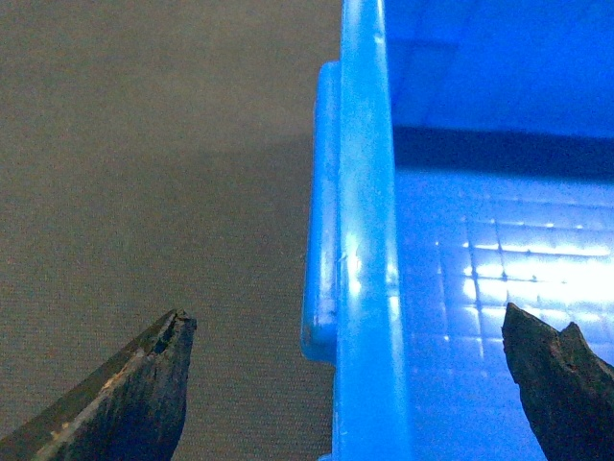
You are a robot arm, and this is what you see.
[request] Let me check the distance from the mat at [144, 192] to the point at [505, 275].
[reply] roughly 0.269 m
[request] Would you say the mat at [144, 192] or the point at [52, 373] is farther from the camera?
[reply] The mat at [144, 192], I'd say.
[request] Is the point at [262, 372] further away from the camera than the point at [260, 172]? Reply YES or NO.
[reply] NO
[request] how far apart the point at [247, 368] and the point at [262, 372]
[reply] 0.010 m
